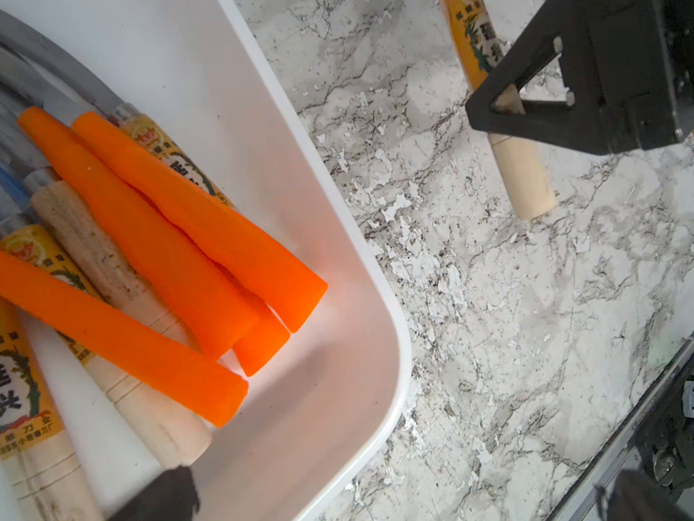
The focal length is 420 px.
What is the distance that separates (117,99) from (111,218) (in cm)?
6.9

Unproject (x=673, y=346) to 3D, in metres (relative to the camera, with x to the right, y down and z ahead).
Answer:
(0.357, 0.088, 0.424)

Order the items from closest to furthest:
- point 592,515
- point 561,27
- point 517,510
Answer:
1. point 592,515
2. point 561,27
3. point 517,510

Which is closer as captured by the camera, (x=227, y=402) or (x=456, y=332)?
(x=227, y=402)

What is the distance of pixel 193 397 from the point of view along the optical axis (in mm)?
191

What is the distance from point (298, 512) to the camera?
190mm

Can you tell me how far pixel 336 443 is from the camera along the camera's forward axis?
0.220 m

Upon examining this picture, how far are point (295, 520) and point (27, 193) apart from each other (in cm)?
19.1

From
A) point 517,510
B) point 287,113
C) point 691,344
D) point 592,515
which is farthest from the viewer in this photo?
point 691,344

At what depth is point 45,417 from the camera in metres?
0.204

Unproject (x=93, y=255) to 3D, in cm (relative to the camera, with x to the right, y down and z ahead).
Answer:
(-12.0, -0.3, 21.7)

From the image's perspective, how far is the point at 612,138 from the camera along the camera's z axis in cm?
14.6

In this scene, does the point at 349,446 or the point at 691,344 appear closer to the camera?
the point at 349,446

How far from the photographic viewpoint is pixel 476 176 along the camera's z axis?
1.154 ft

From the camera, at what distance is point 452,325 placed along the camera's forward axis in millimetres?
320

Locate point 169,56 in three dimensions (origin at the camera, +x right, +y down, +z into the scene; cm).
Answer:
(-10.7, -11.7, 26.7)

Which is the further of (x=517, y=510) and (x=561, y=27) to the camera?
(x=517, y=510)

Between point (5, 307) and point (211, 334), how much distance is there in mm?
87

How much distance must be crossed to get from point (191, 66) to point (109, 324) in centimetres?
15.7

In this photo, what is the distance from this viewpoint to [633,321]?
0.405 metres

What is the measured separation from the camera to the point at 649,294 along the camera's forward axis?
1.385 feet

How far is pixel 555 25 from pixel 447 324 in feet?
0.695

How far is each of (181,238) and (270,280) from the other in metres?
0.048
